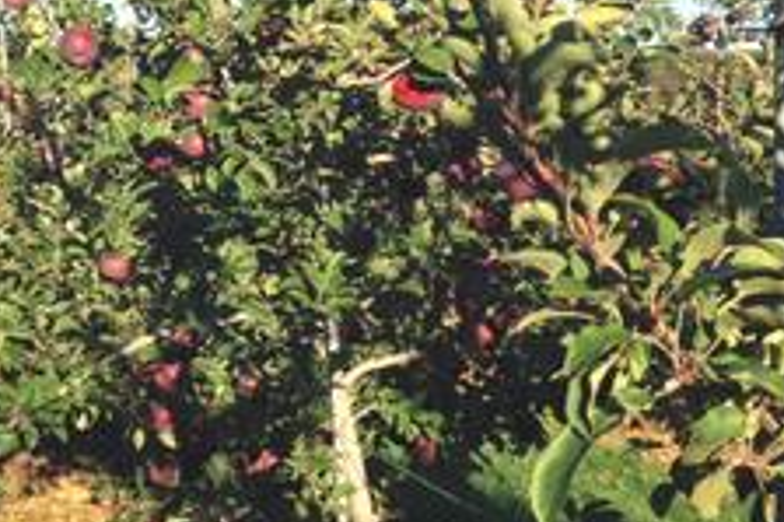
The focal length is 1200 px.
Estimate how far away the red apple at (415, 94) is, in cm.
203.3
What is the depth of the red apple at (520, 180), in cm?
169.4
